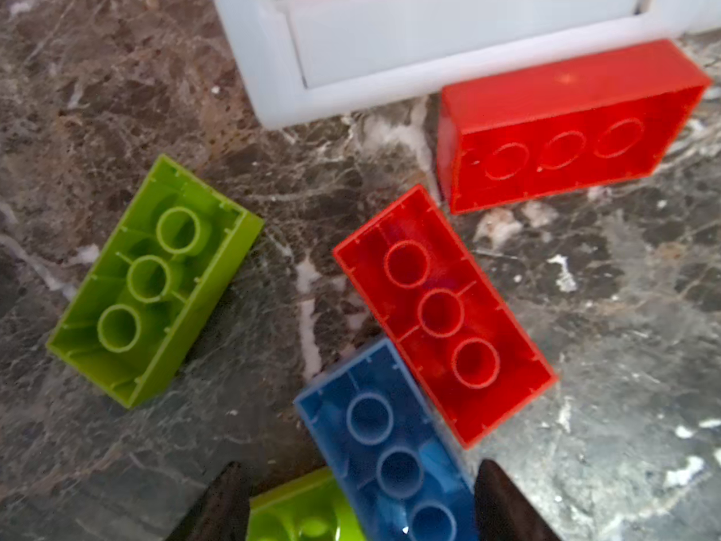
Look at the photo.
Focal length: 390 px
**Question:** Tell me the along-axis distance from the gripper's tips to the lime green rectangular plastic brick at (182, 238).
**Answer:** approx. 2.0 inches

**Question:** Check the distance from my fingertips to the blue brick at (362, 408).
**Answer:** approx. 0.8 inches

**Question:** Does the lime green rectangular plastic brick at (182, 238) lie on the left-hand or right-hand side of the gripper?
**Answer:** left

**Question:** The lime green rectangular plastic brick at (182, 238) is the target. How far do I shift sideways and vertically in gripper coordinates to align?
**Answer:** left by 2.1 inches, then up by 1.5 inches

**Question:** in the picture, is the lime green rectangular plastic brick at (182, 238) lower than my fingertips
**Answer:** no

